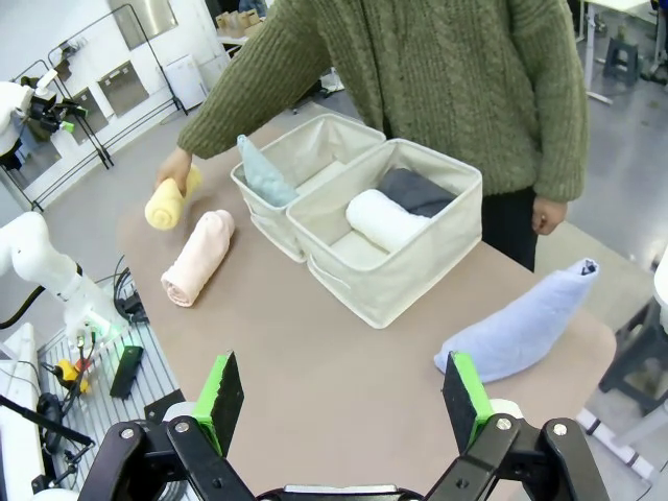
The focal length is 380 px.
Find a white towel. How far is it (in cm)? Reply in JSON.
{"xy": [381, 219], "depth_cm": 66.9}
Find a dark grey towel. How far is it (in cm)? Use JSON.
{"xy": [404, 187], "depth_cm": 70.0}
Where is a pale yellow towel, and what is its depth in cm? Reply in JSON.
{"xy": [163, 209], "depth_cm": 80.2}
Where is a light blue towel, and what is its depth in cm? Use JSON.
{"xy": [265, 180], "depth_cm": 73.8}
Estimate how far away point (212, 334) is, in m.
0.690
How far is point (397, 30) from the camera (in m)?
0.550
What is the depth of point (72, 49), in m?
2.897
